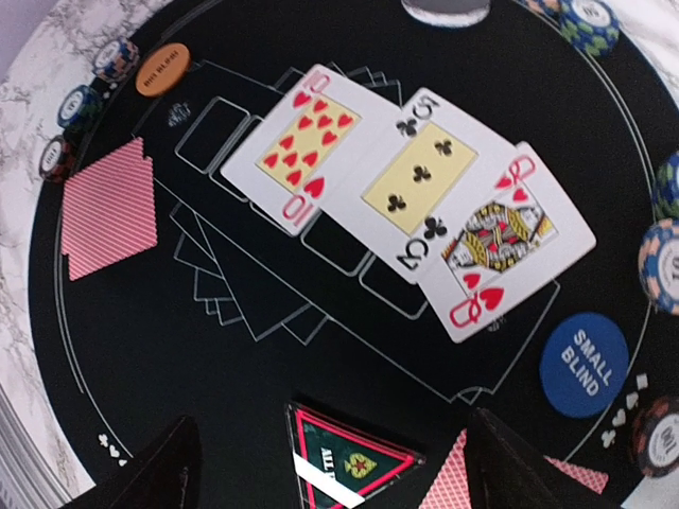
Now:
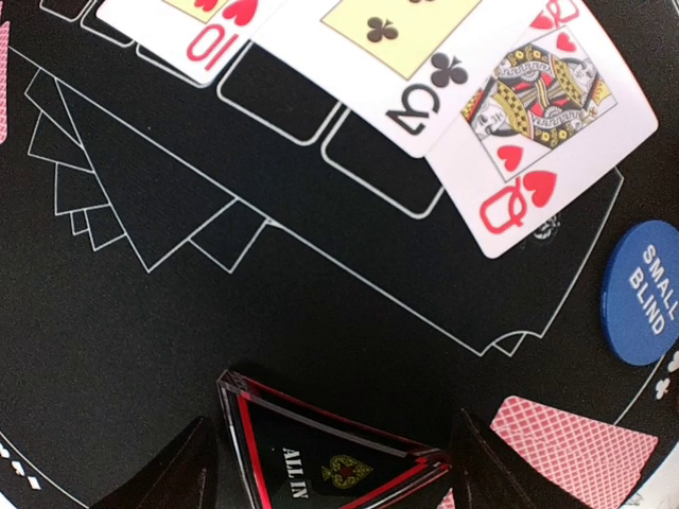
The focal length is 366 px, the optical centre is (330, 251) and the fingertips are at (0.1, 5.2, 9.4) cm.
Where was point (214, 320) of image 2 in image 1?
[292, 372]
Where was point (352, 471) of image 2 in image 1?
[364, 465]
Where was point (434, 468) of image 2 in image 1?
[418, 464]
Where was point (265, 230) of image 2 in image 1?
[326, 322]
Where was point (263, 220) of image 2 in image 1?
[325, 316]
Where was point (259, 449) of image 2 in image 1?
[307, 448]
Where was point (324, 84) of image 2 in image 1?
[361, 239]
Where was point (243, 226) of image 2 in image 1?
[313, 319]
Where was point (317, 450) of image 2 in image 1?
[342, 450]
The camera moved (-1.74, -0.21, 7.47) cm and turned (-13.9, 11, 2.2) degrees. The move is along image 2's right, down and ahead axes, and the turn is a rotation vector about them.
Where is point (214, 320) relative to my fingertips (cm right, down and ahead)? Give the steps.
In image 1: (292, 372)
Lens distortion: too large to triangulate
Depth by eye ≈ 9.6 cm
Right of the camera ≈ -3.2 cm
Down from the camera ≈ 1.9 cm
From the fingertips = (right, down, depth) - fingertips = (-3.2, 1.9, 9.6) - (0.1, 5.2, 9.4) = (-3.3, -3.3, 0.2) cm
Would the fingertips close on that exact spot? no
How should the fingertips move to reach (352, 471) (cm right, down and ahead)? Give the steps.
In image 1: (364, 465)
Lens distortion: too large to triangulate
Depth by eye ≈ 8.9 cm
Right of the camera ≈ 0.6 cm
Down from the camera ≈ 6.1 cm
From the fingertips = (right, down, depth) - fingertips = (0.6, 6.1, 8.9) - (0.1, 5.2, 9.4) = (0.5, 0.9, -0.5) cm
Would the fingertips close on that exact spot? yes
